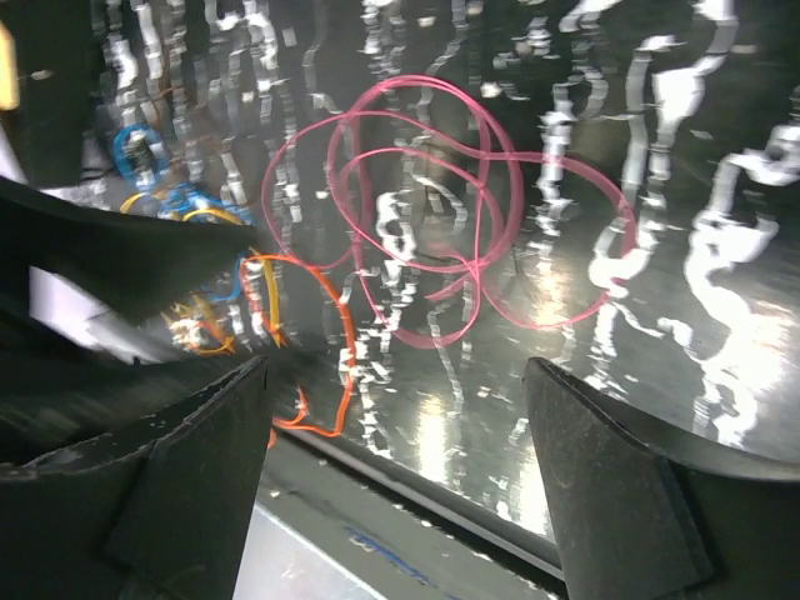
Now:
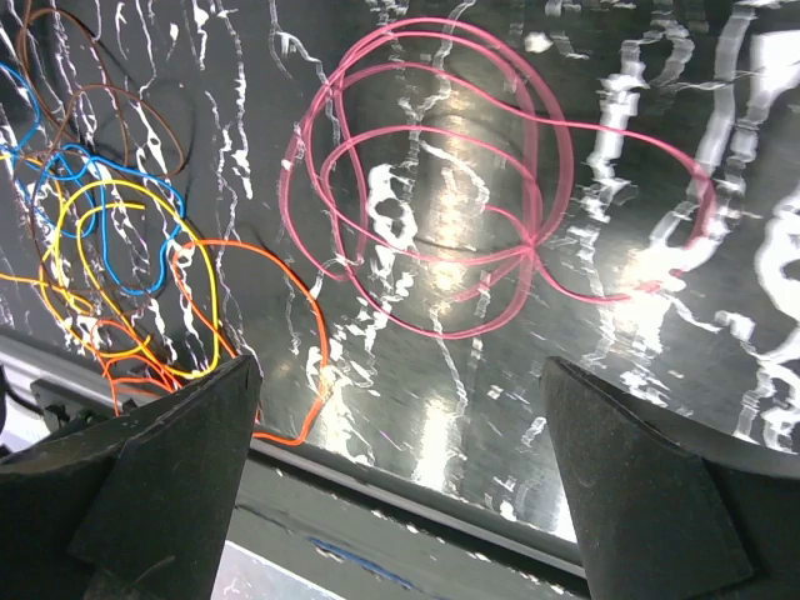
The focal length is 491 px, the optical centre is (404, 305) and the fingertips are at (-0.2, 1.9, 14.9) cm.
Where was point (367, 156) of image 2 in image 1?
[376, 186]
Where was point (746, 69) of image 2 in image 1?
[651, 102]
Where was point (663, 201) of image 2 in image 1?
[600, 217]
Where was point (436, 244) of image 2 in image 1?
[429, 256]
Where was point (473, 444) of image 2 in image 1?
[469, 442]
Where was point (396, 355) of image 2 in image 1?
[406, 356]
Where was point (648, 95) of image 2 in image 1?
[577, 127]
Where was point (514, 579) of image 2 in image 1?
[513, 582]
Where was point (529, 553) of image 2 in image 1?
[525, 556]
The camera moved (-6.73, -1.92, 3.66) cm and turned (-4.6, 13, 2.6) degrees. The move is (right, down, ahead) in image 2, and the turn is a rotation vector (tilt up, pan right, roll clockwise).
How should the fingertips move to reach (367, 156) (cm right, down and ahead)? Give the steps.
Same point in image 1: (376, 186)
Lens distortion: small
Corrected for the turn = (376, 186) rotated by (4.6, -13, -2.6) degrees = (252, 141)
Parallax in x = 252 - 367 = -115 px
Pixels from centre = 252 - 404 = -152 px
Depth = (focal length · move right - pixels from centre · move ahead) / parallax = (491 · (-6.73) - (-152) · 3.66) / (-115) = (-3304.43 - (-556.32)) / (-115) = -2748.11 / (-115) = 23.9 cm
Right of the camera = (x - centre x) · depth / focal length = (367 - 404) · 23.9 / 491 = -1.8 cm
Down from the camera = (y - centre y) · depth / focal length = (156 - 305) · 23.9 / 491 = -7.3 cm
From the fingertips = (right, down, depth) - fingertips = (-1.8, -7.3, 23.9) - (-0.2, 1.9, 14.9) = (-1.6, -9.2, 9.0) cm
Is that point where the fingertips would close? no
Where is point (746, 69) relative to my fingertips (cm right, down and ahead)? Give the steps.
Same point in image 1: (651, 102)
Lens distortion: small
Corrected for the turn = (651, 102) rotated by (4.6, -13, -2.6) degrees = (520, 65)
Parallax in x = 520 - 746 = -226 px
Pixels from centre = 520 - 404 = 116 px
Depth = (focal length · move right - pixels from centre · move ahead) / parallax = (491 · (-6.73) - 116 · 3.66) / (-226) = (-3304.43 - 424.56) / (-226) = -3728.99 / (-226) = 16.5 cm
Right of the camera ≈ 11.7 cm
Down from the camera ≈ -8.0 cm
From the fingertips = (right, down, depth) - fingertips = (11.7, -8.0, 16.5) - (-0.2, 1.9, 14.9) = (11.9, -9.9, 1.6) cm
Is that point where the fingertips would close? no
